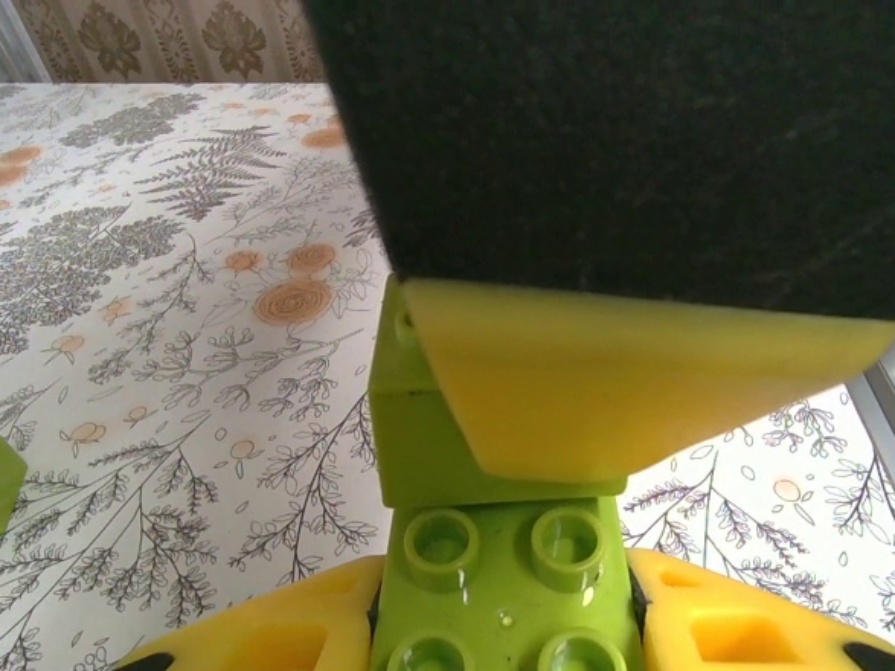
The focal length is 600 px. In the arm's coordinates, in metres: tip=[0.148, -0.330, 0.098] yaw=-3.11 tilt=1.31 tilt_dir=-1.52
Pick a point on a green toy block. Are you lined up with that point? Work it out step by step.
Green toy block: at (502, 612)
Going straight down, the gripper lands at: (504, 584)
Error right in the picture ≈ 0.001 m
Error up in the picture ≈ -0.013 m
Picture right, in the arm's axes = (cos(yaw), sin(yaw)) = (cos(-3.11), sin(-3.11)) = (-1.000, -0.032)
Picture up, in the arm's axes = (-sin(yaw), cos(yaw)) = (0.032, -1.000)
Move = error right × picture right + error up × picture up = 0.001 × (-1.000, -0.032) + (-0.013) × (0.032, -1.000) = (-0.001, 0.013) m
Goal = tip + move = (0.148, -0.330) + (-0.001, 0.013) = (0.147, -0.317) m
Length of the move = √((-0.001)² + 0.013²) = 0.013 m
Lined up (within 0.02 m)? 0.013 < 0.02, so yes
